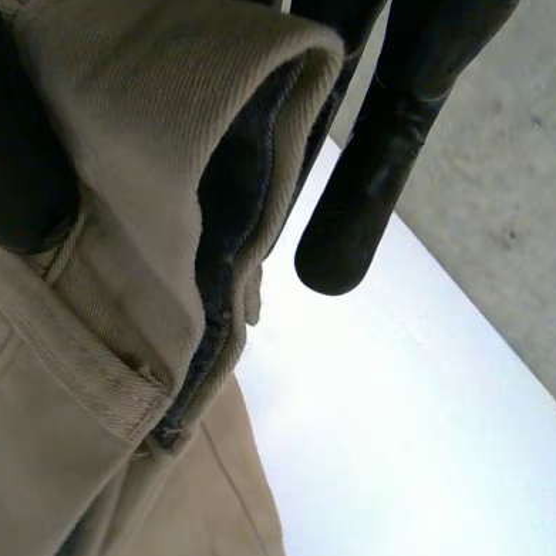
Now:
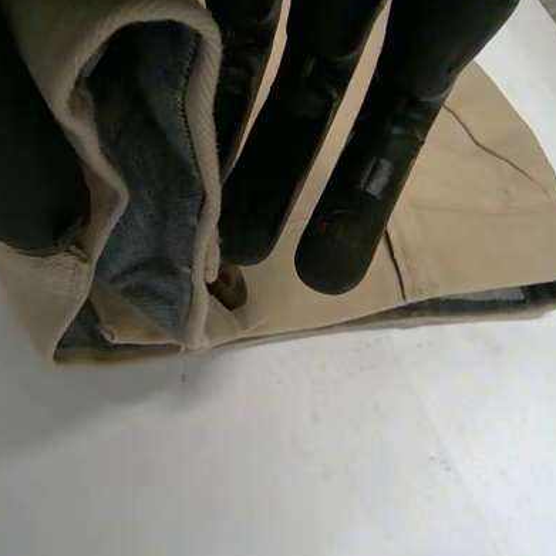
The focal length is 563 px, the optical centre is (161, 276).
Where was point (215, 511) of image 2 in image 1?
out of view
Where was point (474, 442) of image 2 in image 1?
out of view
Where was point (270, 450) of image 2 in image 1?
out of view
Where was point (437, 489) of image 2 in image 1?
out of view
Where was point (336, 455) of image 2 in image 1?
out of view
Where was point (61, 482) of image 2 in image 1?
out of view
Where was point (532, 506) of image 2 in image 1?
out of view
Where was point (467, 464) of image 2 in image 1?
out of view
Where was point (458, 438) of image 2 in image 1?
out of view
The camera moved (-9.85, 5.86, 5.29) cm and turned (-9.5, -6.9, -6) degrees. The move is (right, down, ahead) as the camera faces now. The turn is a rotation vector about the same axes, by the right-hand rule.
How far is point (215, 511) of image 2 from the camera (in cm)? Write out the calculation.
In image 1: out of view, so can't triangulate
Depth ≈ 16.1 cm
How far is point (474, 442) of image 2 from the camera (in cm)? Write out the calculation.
In image 1: out of view, so can't triangulate
Depth ≈ 22.3 cm
